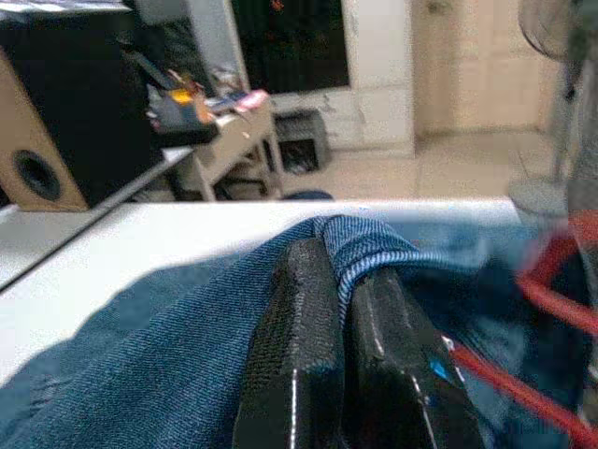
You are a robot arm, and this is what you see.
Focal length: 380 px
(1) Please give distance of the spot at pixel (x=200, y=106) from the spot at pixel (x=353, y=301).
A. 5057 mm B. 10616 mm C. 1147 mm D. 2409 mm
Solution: C. 1147 mm
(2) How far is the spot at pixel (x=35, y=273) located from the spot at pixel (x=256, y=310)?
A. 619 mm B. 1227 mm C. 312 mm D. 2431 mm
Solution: A. 619 mm
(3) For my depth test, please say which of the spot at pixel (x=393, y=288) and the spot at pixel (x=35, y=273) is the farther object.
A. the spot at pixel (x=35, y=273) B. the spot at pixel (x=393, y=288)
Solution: A. the spot at pixel (x=35, y=273)
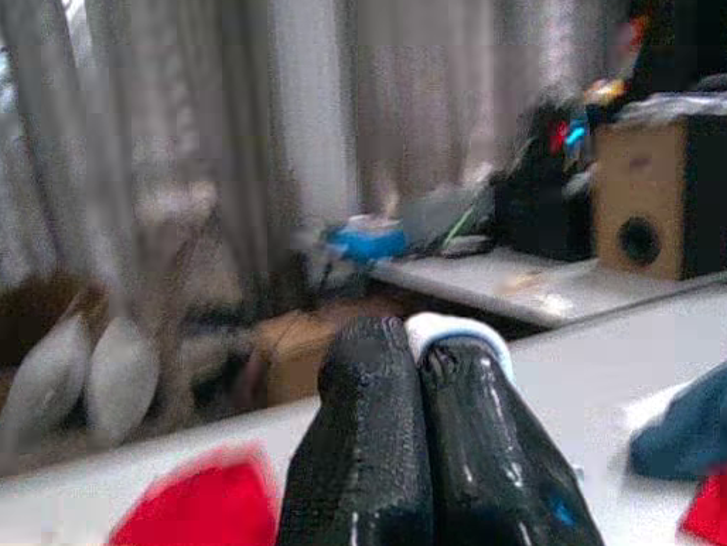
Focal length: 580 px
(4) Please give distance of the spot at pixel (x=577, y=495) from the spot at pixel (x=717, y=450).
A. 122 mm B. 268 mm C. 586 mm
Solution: C. 586 mm
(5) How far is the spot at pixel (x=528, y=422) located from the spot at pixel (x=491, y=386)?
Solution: 7 mm
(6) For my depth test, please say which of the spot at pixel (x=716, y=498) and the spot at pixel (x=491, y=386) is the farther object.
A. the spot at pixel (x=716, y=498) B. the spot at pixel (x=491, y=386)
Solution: A. the spot at pixel (x=716, y=498)
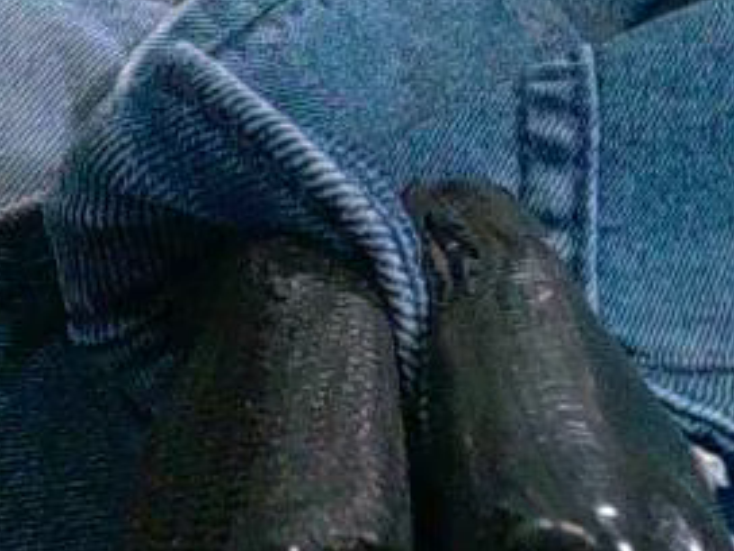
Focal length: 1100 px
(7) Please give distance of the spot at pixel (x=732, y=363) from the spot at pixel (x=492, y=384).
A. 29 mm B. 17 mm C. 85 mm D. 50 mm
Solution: D. 50 mm
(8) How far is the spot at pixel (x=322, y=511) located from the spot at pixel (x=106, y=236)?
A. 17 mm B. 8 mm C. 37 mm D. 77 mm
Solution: C. 37 mm
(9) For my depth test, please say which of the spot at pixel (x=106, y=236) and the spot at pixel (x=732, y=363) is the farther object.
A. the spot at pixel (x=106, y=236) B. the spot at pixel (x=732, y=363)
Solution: B. the spot at pixel (x=732, y=363)
